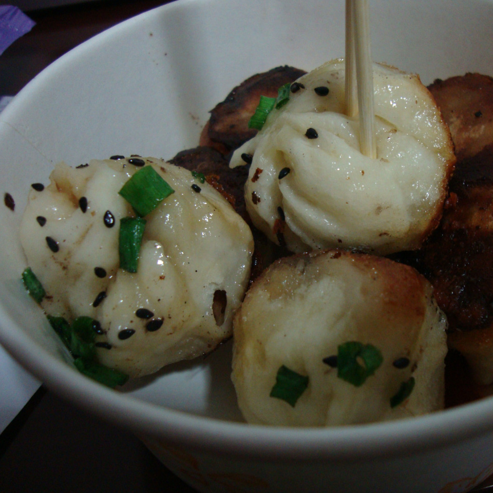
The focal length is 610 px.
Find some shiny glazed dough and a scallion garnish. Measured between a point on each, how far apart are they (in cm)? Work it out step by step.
Shiny glazed dough: at (165, 266), depth ≈ 12.3 cm
Scallion garnish: at (86, 349), depth ≈ 12.1 cm
Gap in the image plane ≈ 2.2 cm
Depth gap = 12.3 − 12.1 = 0.2 cm
Distance = √(gap in the image plane² + depth gap²) = √(2.2² + 0.2²) = 2.2 cm
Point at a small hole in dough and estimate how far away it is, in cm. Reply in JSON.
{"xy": [219, 305], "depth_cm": 13.4}
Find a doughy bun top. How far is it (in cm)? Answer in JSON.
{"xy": [343, 172], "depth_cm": 12.2}
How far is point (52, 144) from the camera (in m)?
0.15
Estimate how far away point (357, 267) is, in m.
0.12
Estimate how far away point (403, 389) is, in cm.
10.9
